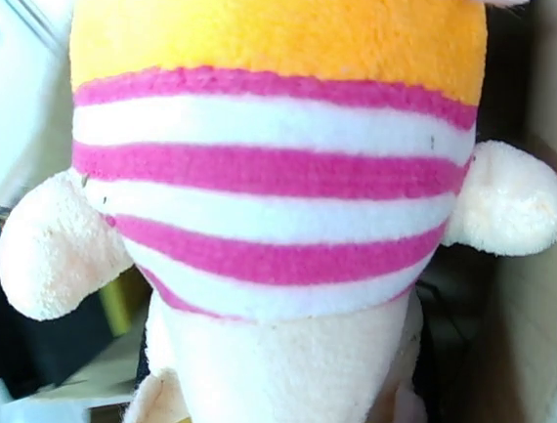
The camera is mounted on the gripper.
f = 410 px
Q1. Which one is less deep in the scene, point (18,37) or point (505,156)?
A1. point (505,156)

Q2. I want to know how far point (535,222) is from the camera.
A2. 2.5 in

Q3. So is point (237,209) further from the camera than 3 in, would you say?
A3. no

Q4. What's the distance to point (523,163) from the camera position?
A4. 2.6 in

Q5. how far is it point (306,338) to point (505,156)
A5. 1.9 in

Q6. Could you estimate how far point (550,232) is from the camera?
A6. 2.5 in

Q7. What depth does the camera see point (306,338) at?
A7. 2.2 in

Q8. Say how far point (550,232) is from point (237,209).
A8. 2.2 in

